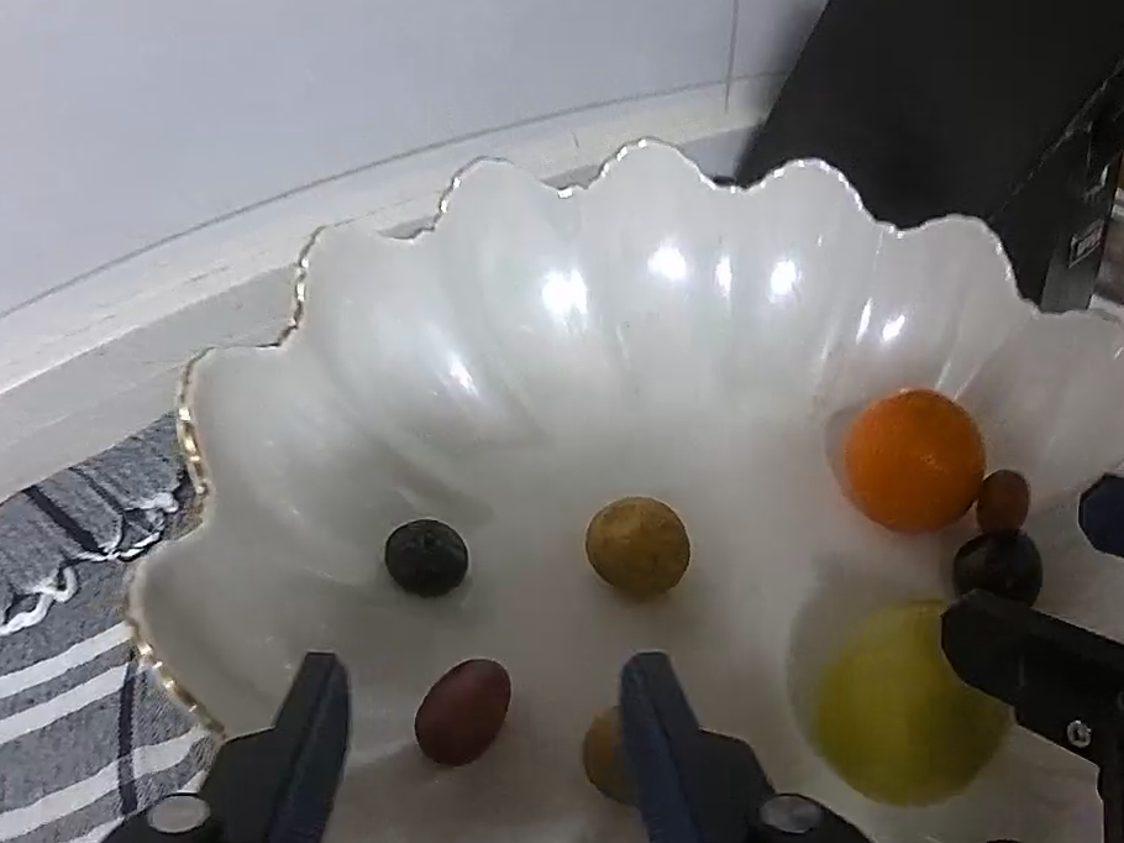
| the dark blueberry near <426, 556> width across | 0.9 in |
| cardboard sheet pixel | cardboard sheet not visible |
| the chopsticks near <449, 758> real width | not in frame |
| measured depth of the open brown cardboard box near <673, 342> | not in frame |
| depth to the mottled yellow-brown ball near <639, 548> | 7.5 in |
